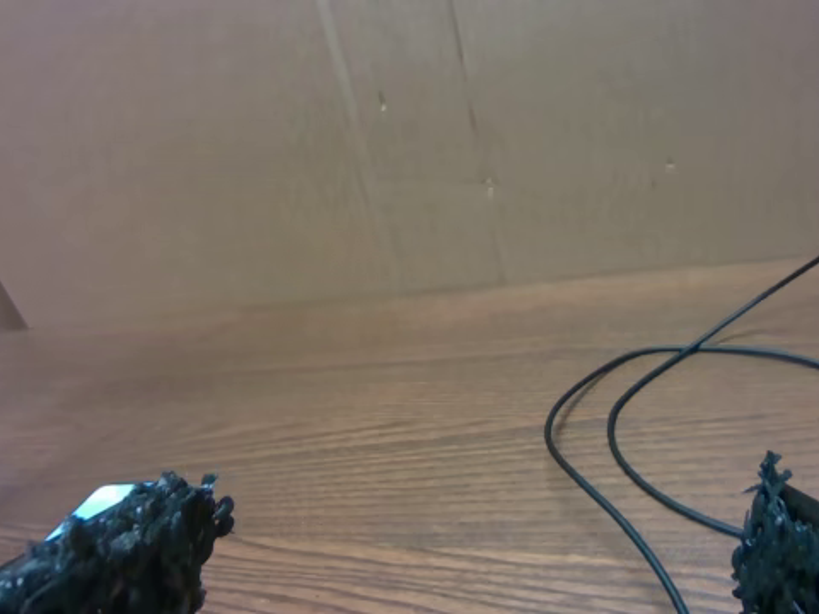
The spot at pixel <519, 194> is 0.104 m above the table.
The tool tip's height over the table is 0.188 m.
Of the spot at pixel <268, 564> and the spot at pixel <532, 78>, the spot at pixel <268, 564> is lower.
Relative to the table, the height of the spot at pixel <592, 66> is 0.219 m.
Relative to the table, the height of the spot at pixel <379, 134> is 0.194 m.
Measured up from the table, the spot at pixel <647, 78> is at 0.198 m.
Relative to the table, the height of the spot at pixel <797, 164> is 0.096 m.
